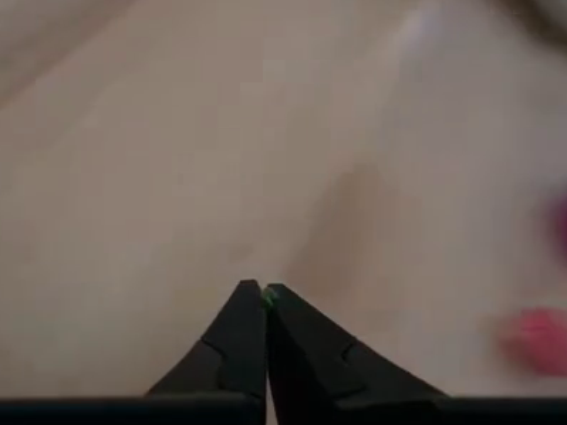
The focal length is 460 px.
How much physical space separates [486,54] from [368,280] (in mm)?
176

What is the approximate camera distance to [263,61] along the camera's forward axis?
0.644ft

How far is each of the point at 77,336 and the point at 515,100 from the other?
0.26 m

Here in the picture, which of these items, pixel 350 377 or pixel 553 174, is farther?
pixel 553 174

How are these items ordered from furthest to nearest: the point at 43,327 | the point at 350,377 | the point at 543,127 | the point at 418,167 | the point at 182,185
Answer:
the point at 543,127, the point at 418,167, the point at 182,185, the point at 43,327, the point at 350,377

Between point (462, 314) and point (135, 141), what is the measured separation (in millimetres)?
143

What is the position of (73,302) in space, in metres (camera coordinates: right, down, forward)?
(-0.060, 0.025, 0.123)

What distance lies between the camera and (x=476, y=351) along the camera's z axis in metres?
0.19

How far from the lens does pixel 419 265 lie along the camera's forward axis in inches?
7.58

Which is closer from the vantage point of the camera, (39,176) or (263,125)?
(39,176)

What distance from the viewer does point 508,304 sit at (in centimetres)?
20.7

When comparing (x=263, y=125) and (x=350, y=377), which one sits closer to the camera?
(x=350, y=377)

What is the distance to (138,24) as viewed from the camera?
17.3cm

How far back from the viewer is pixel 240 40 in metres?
0.20

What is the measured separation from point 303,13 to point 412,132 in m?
0.07

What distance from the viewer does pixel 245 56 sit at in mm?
193

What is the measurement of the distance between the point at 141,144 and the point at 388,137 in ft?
0.37

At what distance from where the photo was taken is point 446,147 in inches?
9.09

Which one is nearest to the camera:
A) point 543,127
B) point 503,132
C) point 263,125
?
point 263,125

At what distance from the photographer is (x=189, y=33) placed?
18.3 cm

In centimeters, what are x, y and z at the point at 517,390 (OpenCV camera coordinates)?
(9.1, 7.0, 19.1)

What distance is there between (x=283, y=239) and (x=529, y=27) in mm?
253

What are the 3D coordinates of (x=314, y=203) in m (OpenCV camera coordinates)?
(0.011, -0.003, 0.179)
